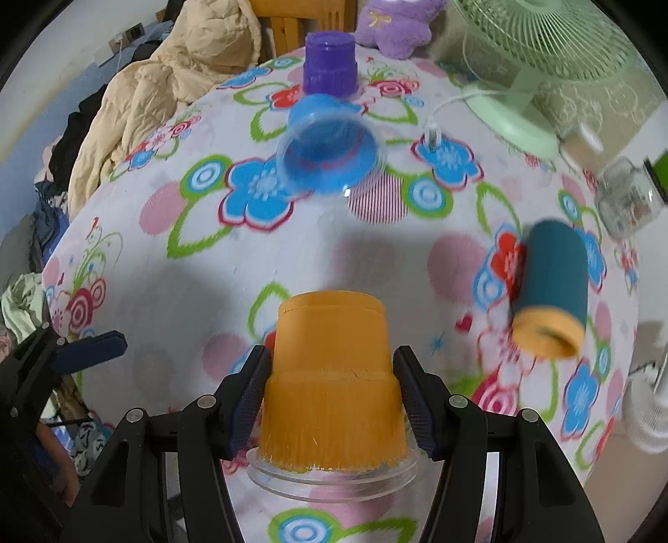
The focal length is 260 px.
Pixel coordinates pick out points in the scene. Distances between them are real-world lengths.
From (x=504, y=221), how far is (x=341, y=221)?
0.157 metres

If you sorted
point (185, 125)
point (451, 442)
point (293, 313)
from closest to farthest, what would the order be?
point (451, 442)
point (293, 313)
point (185, 125)

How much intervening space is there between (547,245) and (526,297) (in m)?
0.048

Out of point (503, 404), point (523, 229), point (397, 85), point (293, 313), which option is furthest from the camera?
point (397, 85)

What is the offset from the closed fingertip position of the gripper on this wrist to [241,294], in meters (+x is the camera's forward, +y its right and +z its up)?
(0.047, -0.066, 0.031)

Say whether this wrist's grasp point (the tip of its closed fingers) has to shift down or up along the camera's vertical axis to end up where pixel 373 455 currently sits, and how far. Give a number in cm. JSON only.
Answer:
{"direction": "down", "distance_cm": 2.2}

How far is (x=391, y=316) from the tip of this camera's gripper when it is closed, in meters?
0.061

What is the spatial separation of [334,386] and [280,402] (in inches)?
0.86

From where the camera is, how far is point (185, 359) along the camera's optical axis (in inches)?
6.36

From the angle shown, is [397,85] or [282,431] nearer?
[282,431]

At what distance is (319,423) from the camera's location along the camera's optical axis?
7.8cm

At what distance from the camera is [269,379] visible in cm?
9.7

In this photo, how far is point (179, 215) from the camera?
0.645ft

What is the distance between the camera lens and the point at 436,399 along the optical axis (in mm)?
75

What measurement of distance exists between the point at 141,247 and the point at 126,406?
0.143 meters

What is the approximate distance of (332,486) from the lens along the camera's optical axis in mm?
66

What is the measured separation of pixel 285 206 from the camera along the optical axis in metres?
0.198

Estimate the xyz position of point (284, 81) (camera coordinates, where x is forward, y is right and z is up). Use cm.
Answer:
(25.9, -6.4, 27.4)

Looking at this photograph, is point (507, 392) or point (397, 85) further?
point (397, 85)

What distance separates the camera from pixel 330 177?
20.1 cm

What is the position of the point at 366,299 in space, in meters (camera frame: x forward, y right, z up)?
(0.106, 0.014, -0.006)

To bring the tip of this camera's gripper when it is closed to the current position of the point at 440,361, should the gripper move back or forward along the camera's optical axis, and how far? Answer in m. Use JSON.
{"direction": "forward", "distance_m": 0.034}

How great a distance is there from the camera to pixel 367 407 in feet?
0.270

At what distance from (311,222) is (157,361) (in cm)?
16.4

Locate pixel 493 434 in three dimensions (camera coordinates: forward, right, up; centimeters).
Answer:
(6.0, 5.2, -4.8)

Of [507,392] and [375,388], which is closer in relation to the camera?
[375,388]

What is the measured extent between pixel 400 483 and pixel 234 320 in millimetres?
145
